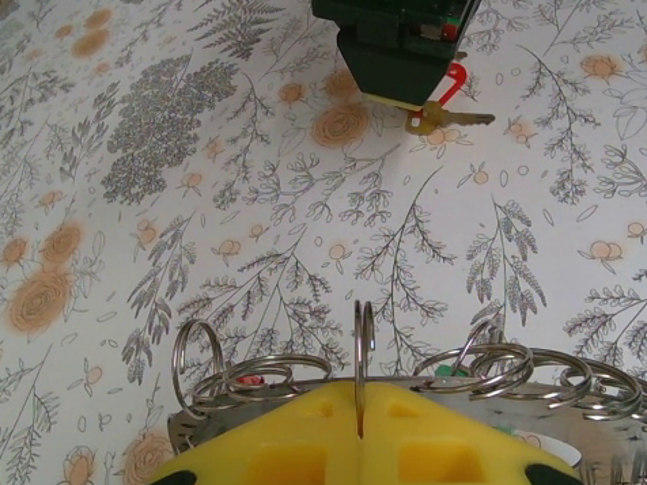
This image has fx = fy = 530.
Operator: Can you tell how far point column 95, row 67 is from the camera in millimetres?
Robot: 479 mm
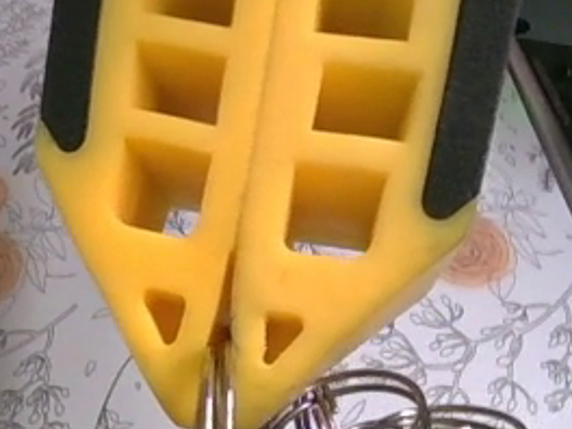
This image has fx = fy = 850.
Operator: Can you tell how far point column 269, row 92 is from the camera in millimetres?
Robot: 93 mm
